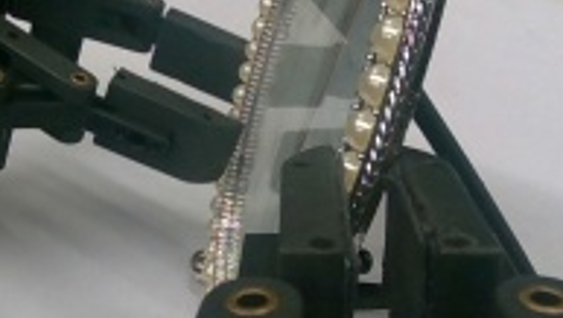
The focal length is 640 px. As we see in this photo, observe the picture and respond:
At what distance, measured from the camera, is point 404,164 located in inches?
3.88

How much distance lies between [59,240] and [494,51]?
247mm

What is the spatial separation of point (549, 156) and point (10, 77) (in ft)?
0.715

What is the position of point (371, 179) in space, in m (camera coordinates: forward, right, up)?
(0.102, 0.015, -0.003)

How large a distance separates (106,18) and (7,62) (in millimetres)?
48

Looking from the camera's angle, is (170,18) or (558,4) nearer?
(170,18)

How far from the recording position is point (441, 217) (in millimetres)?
83

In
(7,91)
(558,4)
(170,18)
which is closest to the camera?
(7,91)

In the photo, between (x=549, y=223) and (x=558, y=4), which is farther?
(x=558, y=4)

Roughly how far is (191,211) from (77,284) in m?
0.053

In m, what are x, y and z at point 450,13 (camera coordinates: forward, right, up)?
(0.391, 0.106, 0.091)

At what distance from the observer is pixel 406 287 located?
0.280 feet

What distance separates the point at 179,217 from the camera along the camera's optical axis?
261 mm

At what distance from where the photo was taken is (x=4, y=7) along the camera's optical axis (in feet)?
0.718

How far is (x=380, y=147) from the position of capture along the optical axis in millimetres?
100

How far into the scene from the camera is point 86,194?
0.905ft

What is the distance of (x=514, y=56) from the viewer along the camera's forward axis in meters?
0.345

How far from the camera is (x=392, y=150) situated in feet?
0.332

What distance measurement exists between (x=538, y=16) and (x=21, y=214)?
0.309 m

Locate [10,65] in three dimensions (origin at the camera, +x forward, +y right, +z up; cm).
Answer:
(18.9, -7.9, 2.7)

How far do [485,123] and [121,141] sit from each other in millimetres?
177

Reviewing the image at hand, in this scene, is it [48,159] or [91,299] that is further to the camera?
[48,159]

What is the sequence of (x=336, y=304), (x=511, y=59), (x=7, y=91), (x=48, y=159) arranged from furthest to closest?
(x=511, y=59) > (x=48, y=159) > (x=7, y=91) > (x=336, y=304)
